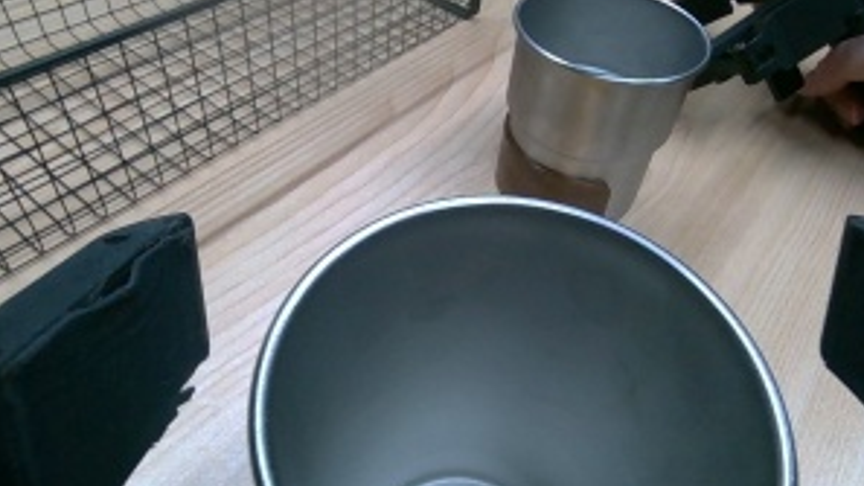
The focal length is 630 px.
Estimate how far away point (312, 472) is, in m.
0.14
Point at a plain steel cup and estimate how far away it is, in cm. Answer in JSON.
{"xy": [513, 394], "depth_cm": 16.7}
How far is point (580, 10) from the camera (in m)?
0.28
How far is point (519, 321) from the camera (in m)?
0.15
